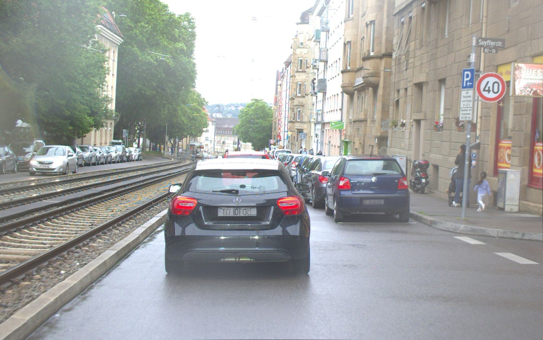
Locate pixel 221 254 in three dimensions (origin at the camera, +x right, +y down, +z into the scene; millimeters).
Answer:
(-547, 987, 10968)

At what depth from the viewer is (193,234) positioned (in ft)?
36.3

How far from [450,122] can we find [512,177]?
10.00m

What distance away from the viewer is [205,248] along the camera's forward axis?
1100cm

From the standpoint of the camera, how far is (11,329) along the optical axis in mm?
7316

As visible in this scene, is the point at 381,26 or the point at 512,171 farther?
the point at 381,26

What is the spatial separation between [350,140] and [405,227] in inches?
1985

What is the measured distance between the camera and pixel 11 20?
62928 millimetres

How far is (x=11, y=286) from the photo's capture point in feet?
34.1

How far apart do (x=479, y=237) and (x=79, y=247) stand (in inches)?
290

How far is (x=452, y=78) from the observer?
33.6 m

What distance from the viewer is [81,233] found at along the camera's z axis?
17725 mm

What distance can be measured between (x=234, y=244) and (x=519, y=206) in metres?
13.8

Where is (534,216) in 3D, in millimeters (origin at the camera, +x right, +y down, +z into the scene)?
(5873, 1109, 21516)

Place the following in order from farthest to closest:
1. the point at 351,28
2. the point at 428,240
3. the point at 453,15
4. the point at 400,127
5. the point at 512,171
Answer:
the point at 351,28 → the point at 400,127 → the point at 453,15 → the point at 512,171 → the point at 428,240

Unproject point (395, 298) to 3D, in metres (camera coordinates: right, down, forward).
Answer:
(1.31, 1.37, 10.10)

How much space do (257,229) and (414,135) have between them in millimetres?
30240

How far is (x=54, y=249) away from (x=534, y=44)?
13.6 m

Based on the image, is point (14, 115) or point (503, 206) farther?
point (14, 115)

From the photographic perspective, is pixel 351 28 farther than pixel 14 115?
Yes

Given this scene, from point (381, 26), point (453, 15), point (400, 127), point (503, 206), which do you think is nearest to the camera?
point (503, 206)

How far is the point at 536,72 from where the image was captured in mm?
19730

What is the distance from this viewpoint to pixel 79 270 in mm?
11911
